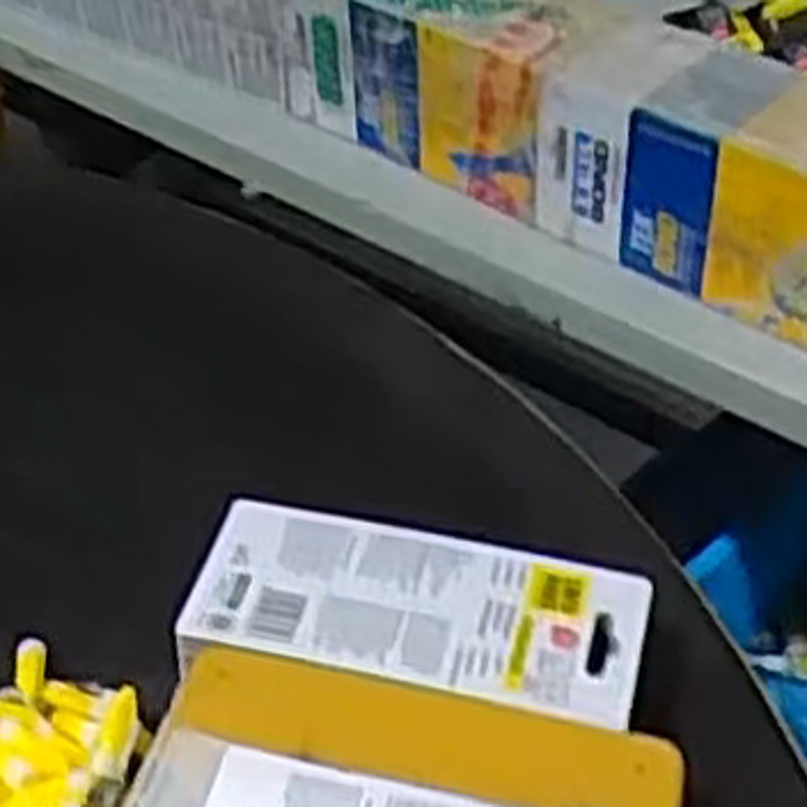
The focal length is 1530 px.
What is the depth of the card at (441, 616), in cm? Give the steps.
Endpoints: (191, 585), (643, 643)
Real size ≈ 16.4 cm
Size in the image = √((643 − 191)² + (643 − 585)²) = 456 px
Distance = focal length × real size / size in the image = 1530 × 16.4 / 456 = 55.0 cm
